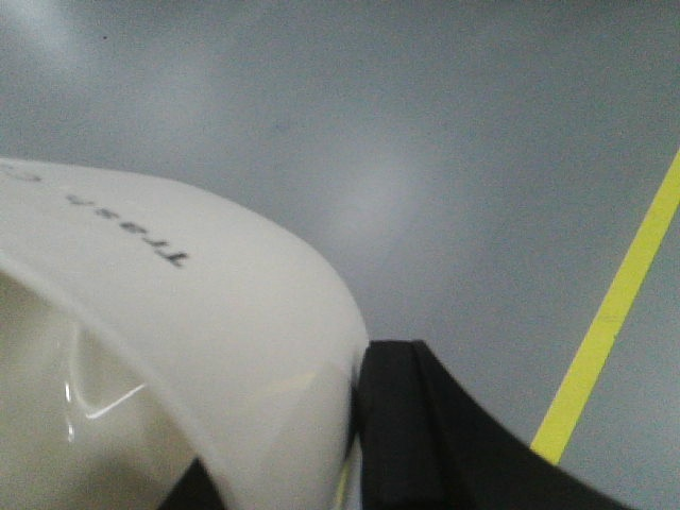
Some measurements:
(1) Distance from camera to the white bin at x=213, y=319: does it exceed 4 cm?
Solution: Yes.
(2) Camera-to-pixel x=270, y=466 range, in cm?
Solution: About 8.1 cm.
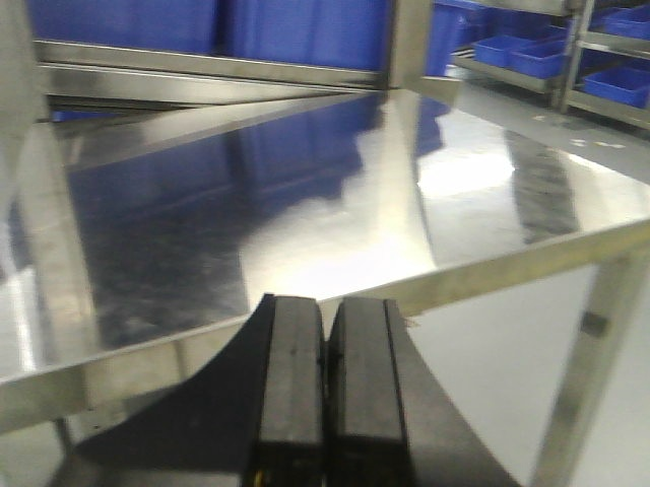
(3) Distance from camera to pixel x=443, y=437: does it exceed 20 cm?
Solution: No.
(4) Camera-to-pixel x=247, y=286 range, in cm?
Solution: About 33.4 cm.
